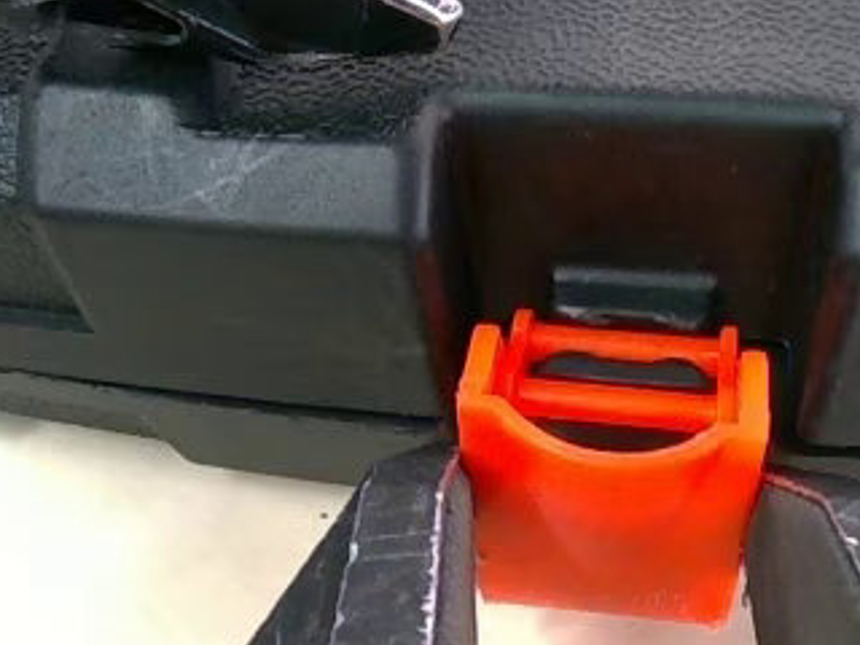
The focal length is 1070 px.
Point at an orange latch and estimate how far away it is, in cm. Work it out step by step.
Position in the image: (584, 528)
Opposite edges: (460, 447), (759, 481)
Size in the image = √((759 − 460)² + (481 − 447)²) = 301 px
Physical size ≈ 2.5 cm
Depth = focal length × physical size / size in the image = 1070 × 2.5 / 301 = 8.9 cm
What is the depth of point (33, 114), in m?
0.094
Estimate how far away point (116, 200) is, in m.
0.093
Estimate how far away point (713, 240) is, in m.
0.099
